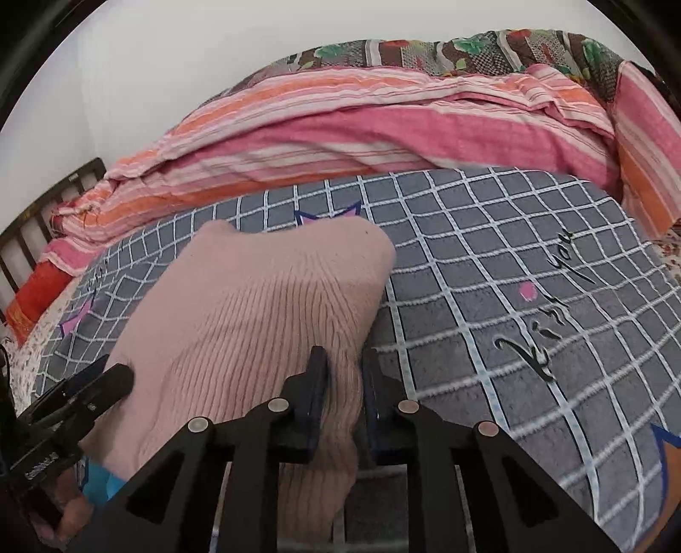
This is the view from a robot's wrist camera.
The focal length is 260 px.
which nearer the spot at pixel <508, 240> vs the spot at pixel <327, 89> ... the spot at pixel <508, 240>
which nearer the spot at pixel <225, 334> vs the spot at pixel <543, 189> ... the spot at pixel <225, 334>
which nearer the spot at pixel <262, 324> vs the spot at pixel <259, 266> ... the spot at pixel <262, 324>
